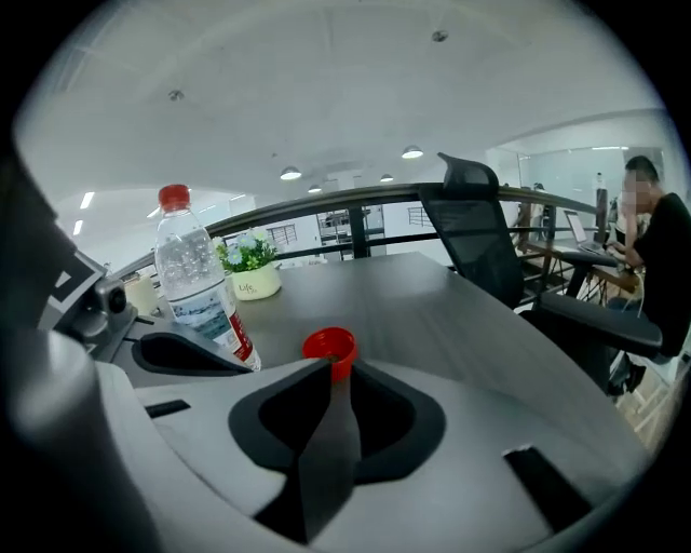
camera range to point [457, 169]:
17 in
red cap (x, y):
[329, 347]
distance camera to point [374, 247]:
28 in
